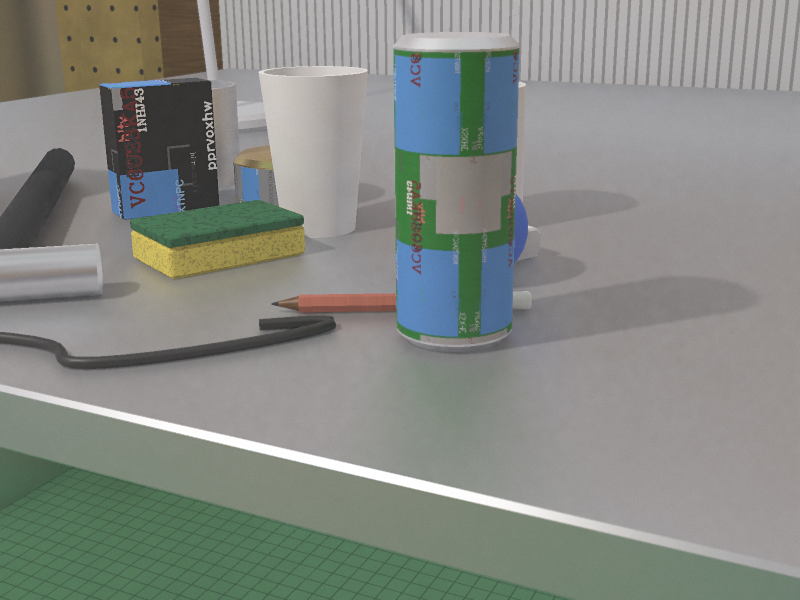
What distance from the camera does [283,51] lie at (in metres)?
1.688

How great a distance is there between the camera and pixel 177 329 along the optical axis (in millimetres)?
473

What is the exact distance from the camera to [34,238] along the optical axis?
1.935 ft

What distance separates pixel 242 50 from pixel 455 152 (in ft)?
4.579

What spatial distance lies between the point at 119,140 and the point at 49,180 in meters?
0.071

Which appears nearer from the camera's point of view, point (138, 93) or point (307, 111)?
point (307, 111)

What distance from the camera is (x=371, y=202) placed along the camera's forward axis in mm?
728

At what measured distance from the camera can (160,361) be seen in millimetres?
431

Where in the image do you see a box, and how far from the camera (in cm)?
(160, 146), 68.3 cm

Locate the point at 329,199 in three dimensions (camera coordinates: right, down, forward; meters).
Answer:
(-0.044, -0.063, 0.625)

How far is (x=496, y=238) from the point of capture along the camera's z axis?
427 mm

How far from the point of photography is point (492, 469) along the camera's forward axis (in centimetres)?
33.8

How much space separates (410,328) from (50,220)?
0.349m

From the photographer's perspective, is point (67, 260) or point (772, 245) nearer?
point (67, 260)

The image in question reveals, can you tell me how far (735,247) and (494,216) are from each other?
0.241m

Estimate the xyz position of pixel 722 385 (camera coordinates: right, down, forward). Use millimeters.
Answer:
(130, 34, 404)

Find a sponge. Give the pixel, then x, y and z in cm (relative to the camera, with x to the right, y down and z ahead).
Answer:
[217, 238], at (-10.2, -3.4, 55.8)

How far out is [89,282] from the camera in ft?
1.677

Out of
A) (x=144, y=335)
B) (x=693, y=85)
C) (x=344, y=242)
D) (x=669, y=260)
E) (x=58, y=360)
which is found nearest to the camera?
(x=58, y=360)
